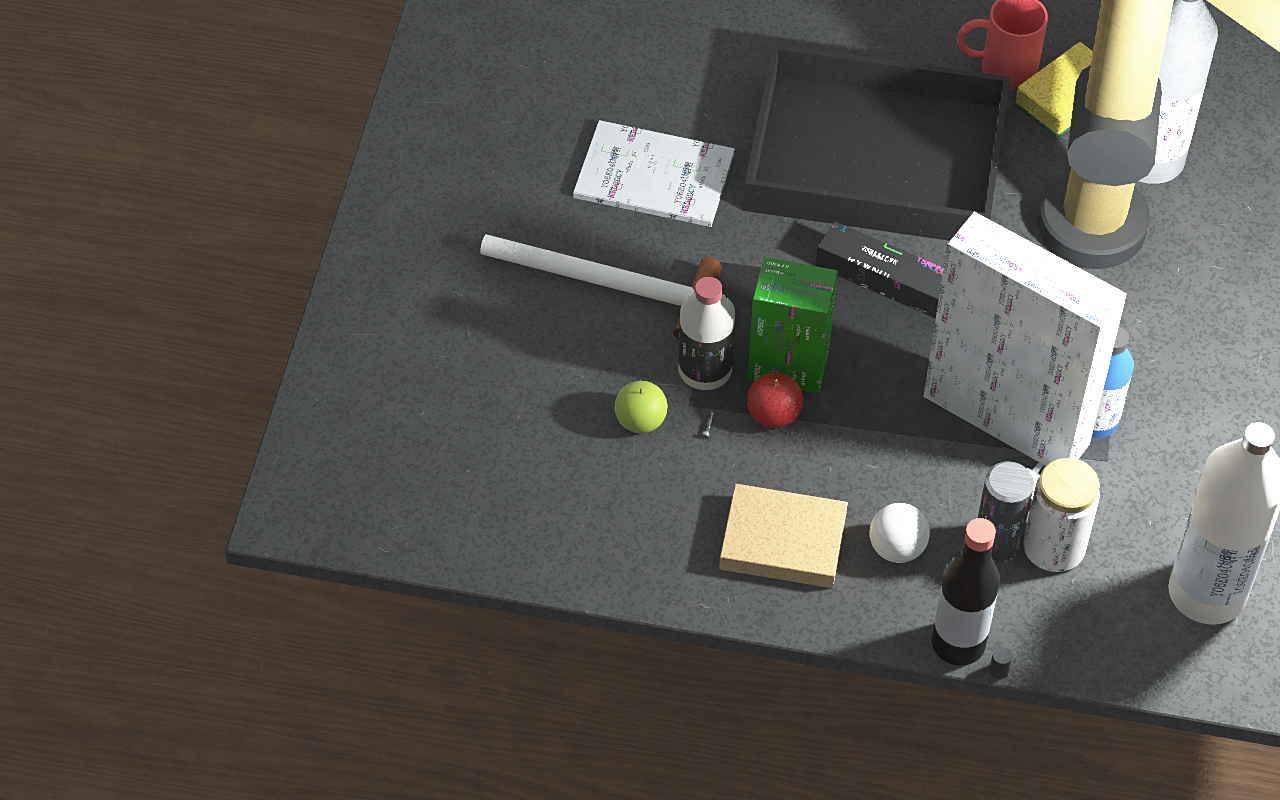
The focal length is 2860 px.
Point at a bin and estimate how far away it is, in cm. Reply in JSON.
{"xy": [875, 143], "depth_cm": 354.8}
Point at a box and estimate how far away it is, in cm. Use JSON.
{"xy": [881, 268], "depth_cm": 339.0}
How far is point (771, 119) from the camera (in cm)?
356.9
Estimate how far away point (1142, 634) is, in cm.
315.5
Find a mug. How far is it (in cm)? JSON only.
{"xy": [1010, 39], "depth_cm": 353.0}
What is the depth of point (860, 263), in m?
3.394
